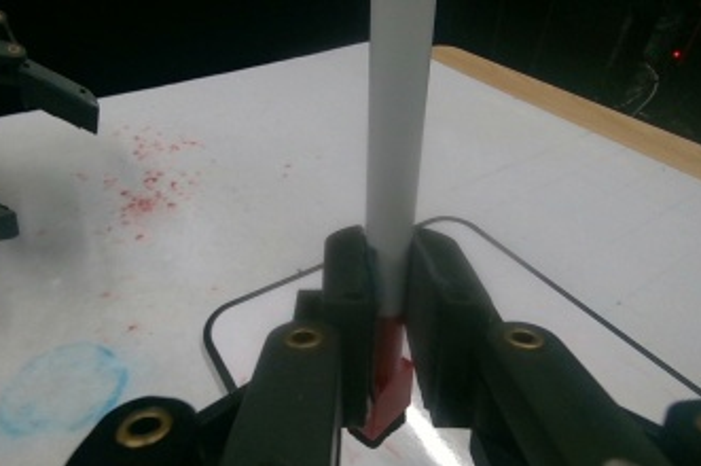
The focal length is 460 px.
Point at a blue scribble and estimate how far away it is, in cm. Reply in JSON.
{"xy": [64, 390], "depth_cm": 18.7}
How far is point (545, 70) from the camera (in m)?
1.53
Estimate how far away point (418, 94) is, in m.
0.08
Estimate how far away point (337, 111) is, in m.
0.39
